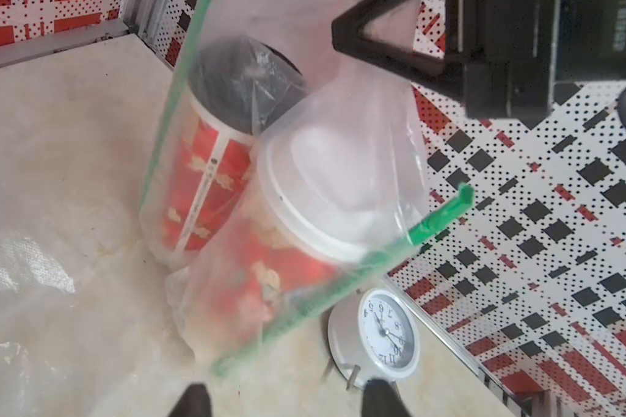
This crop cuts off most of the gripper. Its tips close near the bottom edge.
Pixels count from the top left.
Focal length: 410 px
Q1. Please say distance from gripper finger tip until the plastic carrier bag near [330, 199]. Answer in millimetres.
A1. 121 millimetres.

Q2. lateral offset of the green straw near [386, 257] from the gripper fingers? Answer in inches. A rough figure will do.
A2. Right: 2 inches.

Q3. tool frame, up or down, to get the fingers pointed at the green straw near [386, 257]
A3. Down.

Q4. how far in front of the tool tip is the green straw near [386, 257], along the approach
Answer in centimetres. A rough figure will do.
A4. 11 centimetres.

